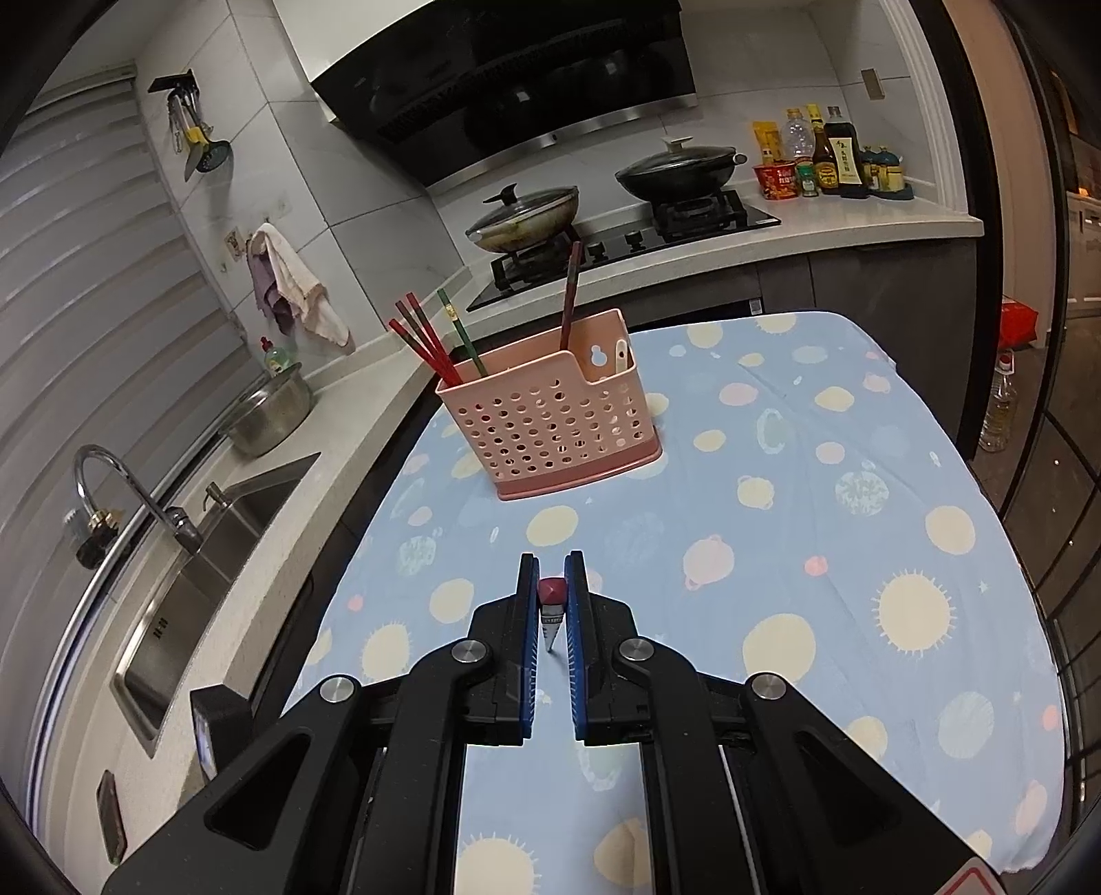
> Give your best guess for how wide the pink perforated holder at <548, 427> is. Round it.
The pink perforated holder at <548, 427>: about 18 cm.
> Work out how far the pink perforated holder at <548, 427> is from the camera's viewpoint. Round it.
About 41 cm.
